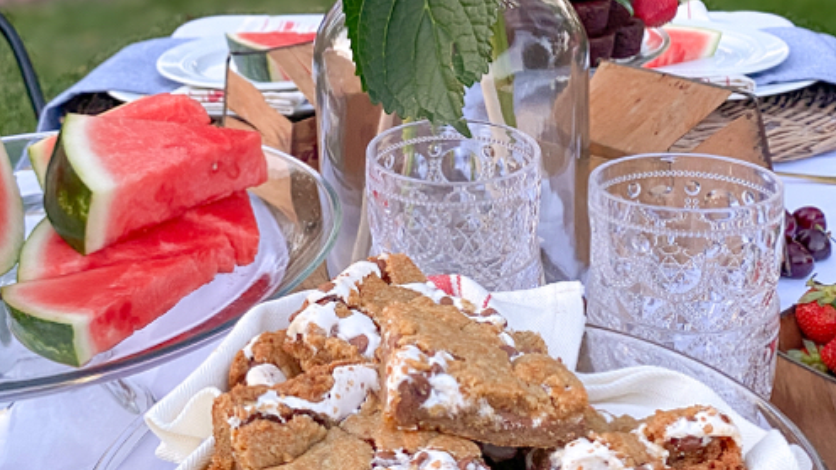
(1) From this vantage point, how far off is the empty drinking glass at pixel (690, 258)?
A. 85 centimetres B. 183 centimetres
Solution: A
